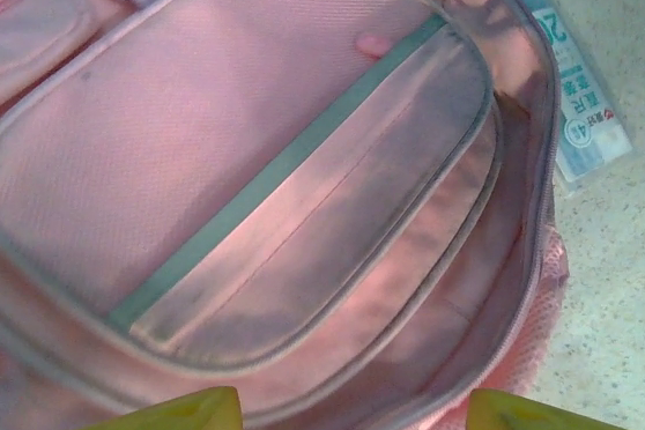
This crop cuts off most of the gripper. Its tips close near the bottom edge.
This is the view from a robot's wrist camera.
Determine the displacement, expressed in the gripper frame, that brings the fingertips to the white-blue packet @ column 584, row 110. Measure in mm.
Right by 176 mm / up by 11 mm / forward by 289 mm
